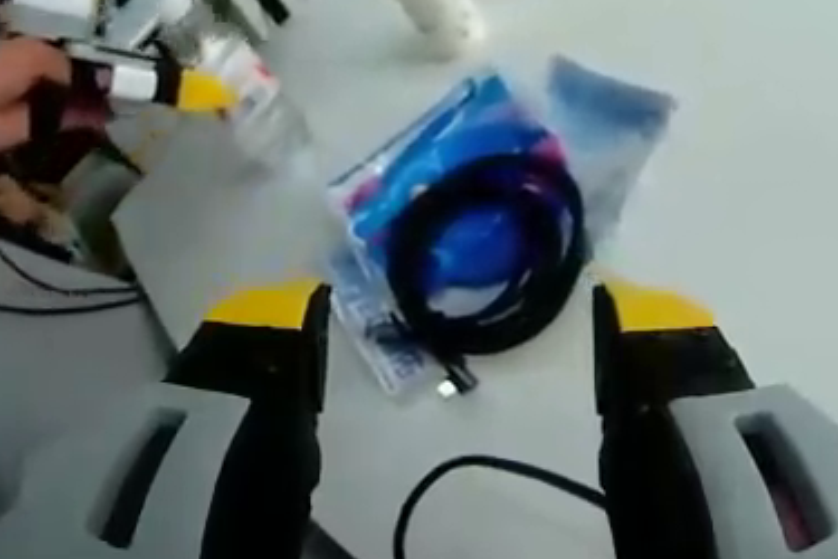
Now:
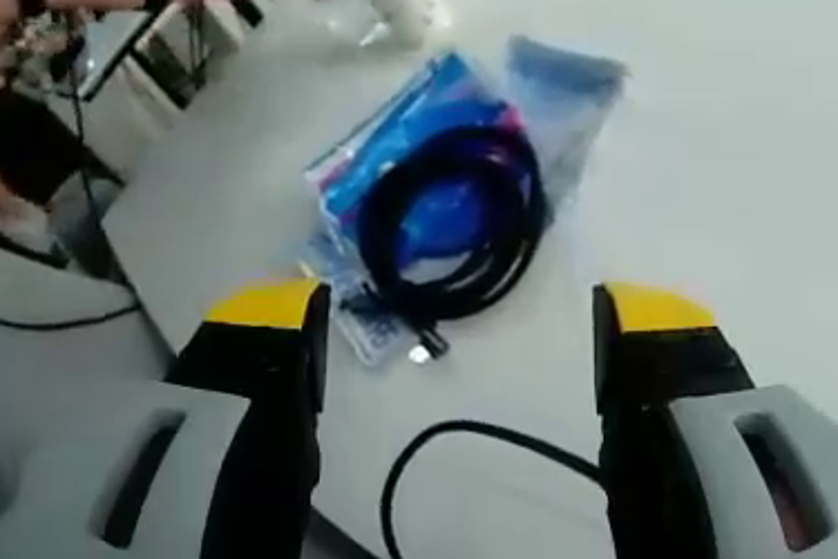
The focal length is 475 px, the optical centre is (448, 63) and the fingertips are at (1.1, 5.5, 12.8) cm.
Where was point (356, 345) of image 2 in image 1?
[379, 374]
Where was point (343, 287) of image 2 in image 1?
[367, 313]
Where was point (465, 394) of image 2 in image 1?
[492, 431]
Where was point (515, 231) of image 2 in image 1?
[551, 267]
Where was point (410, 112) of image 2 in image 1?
[444, 133]
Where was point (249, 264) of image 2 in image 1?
[266, 278]
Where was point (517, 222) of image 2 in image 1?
[554, 258]
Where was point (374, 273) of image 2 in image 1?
[401, 303]
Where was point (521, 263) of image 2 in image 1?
[557, 302]
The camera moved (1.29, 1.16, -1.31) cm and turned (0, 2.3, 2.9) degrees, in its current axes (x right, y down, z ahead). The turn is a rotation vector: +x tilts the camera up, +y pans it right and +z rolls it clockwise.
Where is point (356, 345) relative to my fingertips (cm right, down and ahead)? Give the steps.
In image 1: (379, 374)
Lens distortion: too large to triangulate
Depth ≈ 20.7 cm
Right of the camera ≈ -4.7 cm
Down from the camera ≈ 14.3 cm
Offset = (right, down, depth) − fingertips = (-4.7, 14.3, 20.7) − (1.1, 5.5, 12.8) = (-5.8, 8.8, 7.9) cm
Would the fingertips close on that exact spot? no
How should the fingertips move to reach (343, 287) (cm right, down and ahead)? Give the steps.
In image 1: (367, 313)
Lens distortion: too large to triangulate
Depth ≈ 23.5 cm
Right of the camera ≈ -5.8 cm
Down from the camera ≈ 12.3 cm
Offset = (right, down, depth) − fingertips = (-5.8, 12.3, 23.5) − (1.1, 5.5, 12.8) = (-6.9, 6.8, 10.7) cm
Would the fingertips close on that exact spot? no
